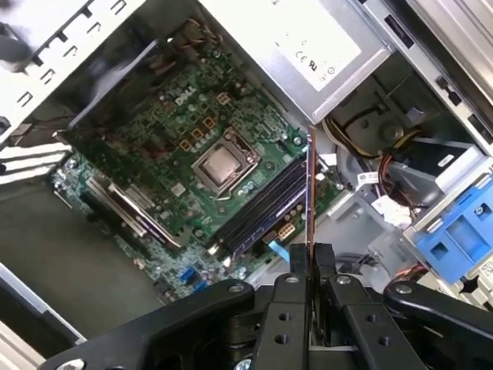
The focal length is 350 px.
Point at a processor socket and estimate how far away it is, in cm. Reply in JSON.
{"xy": [231, 158], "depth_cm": 39.5}
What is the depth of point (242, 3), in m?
0.243
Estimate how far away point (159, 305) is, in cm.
39.2
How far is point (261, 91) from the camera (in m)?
0.395
